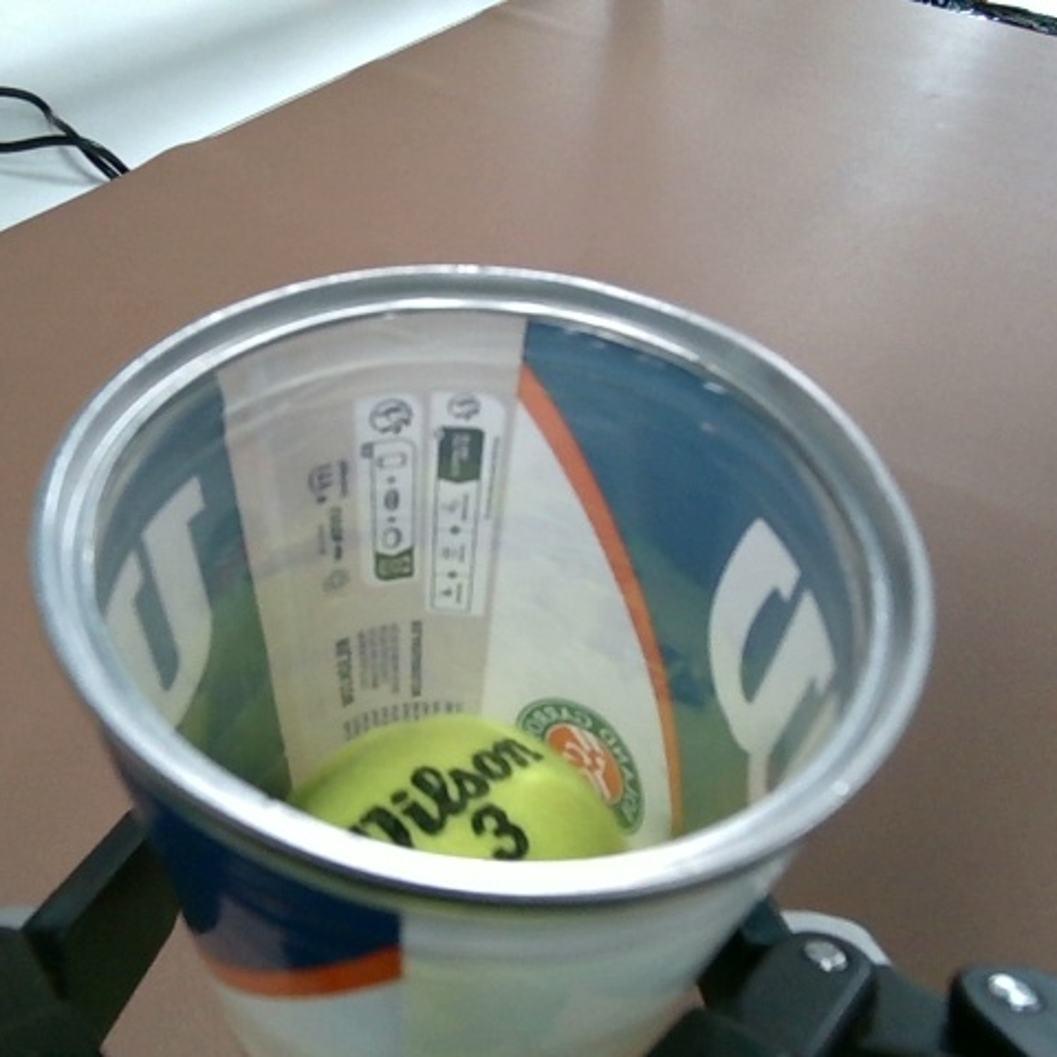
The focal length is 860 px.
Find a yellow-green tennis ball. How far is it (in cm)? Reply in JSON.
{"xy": [465, 787], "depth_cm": 18.2}
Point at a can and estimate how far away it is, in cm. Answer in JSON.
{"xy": [540, 500], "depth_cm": 15.9}
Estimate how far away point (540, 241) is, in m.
0.511
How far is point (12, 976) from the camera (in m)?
0.099
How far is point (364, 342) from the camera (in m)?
0.143
